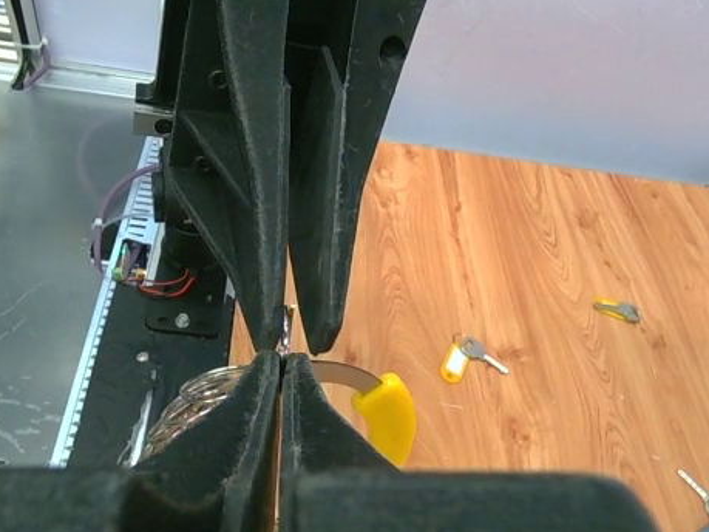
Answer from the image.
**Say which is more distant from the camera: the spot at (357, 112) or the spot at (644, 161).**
the spot at (644, 161)

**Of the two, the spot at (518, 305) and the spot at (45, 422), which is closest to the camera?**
the spot at (45, 422)

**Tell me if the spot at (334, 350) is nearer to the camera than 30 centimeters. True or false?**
false

